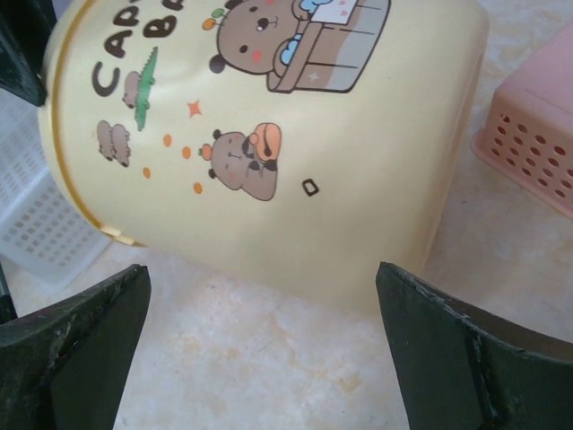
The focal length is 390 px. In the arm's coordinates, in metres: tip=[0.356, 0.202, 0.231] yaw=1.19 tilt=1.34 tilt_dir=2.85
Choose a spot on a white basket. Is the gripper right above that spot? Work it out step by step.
White basket: at (29, 223)
Where the gripper would land: (354, 346)
Gap right in the image ≈ -0.338 m
Gap up in the image ≈ 0.137 m
Image right, in the arm's axes = (cos(yaw), sin(yaw)) = (cos(1.19), sin(1.19)) = (0.372, 0.928)
Image up, in the arm's axes = (-sin(yaw), cos(yaw)) = (-0.928, 0.372)
Move = gap right · image right + gap up · image up = -0.338 · (0.372, 0.928) + 0.137 · (-0.928, 0.372) = (-0.253, -0.263) m
Target = tip + move = (0.356, 0.202) + (-0.253, -0.263) = (0.103, -0.061) m
Length of the move = √((-0.253)² + (-0.263)²) = 0.365 m
Lined up (within 0.02 m)? 0.365 ≥ 0.02, so no
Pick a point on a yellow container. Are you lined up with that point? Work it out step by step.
Yellow container: at (253, 120)
Where the gripper would land: (354, 346)
Gap right in the image ≈ -0.007 m
Gap up in the image ≈ 0.077 m
Image right, in the arm's axes = (cos(yaw), sin(yaw)) = (cos(1.19), sin(1.19)) = (0.372, 0.928)
Image up, in the arm's axes = (-sin(yaw), cos(yaw)) = (-0.928, 0.372)
Move = gap right · image right + gap up · image up = -0.007 · (0.372, 0.928) + 0.077 · (-0.928, 0.372) = (-0.074, 0.022) m
Target = tip + move = (0.356, 0.202) + (-0.074, 0.022) = (0.282, 0.224) m
Length of the move = √((-0.074)² + 0.022²) = 0.077 m
Lined up (within 0.02 m)? 0.077 ≥ 0.02, so no
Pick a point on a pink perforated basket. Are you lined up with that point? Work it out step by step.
Pink perforated basket: at (568, 134)
Where the gripper would land: (354, 346)
Gap right in the image ≈ 0.165 m
Gap up in the image ≈ 0.113 m
Image right, in the arm's axes = (cos(yaw), sin(yaw)) = (cos(1.19), sin(1.19)) = (0.372, 0.928)
Image up, in the arm's axes = (-sin(yaw), cos(yaw)) = (-0.928, 0.372)
Move = gap right · image right + gap up · image up = 0.165 · (0.372, 0.928) + 0.113 · (-0.928, 0.372) = (-0.043, 0.195) m
Target = tip + move = (0.356, 0.202) + (-0.043, 0.195) = (0.313, 0.397) m
Length of the move = √((-0.043)² + 0.195²) = 0.200 m
Lined up (within 0.02 m)? 0.200 ≥ 0.02, so no
